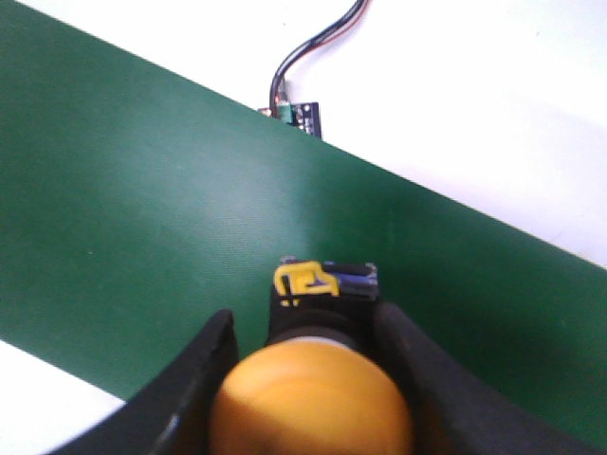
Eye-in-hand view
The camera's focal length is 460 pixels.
In the comparison between the surface at 299,368 and the surface at 515,132, the closer to the camera is the surface at 299,368.
Seen from the camera, the surface at 30,329 lies at a depth of 213 millimetres.
From the lens, the surface at 160,200 is about 200 millimetres away.
